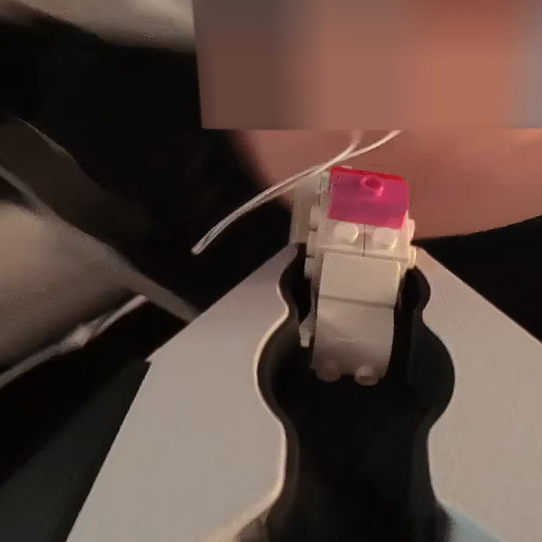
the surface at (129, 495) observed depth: 0.074 m
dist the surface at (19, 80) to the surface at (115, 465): 0.267 m
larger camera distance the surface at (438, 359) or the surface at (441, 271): the surface at (441, 271)
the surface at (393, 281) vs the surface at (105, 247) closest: the surface at (393, 281)
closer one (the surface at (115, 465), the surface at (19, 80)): the surface at (115, 465)
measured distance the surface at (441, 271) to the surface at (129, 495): 0.075 m
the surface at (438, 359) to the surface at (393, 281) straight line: 0.023 m
